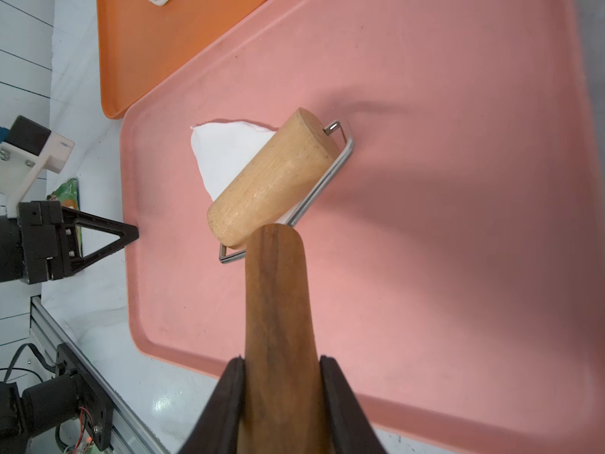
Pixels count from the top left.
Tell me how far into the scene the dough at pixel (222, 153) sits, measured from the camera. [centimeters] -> Its depth is about 21 cm.
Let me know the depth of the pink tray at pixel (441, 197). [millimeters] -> 139 mm from the camera.
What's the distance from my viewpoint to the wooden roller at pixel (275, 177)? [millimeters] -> Close to 145 mm.
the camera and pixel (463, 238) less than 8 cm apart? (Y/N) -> N
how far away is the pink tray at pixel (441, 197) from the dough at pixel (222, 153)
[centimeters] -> About 17 cm, straight-line.
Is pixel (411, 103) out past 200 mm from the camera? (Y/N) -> N
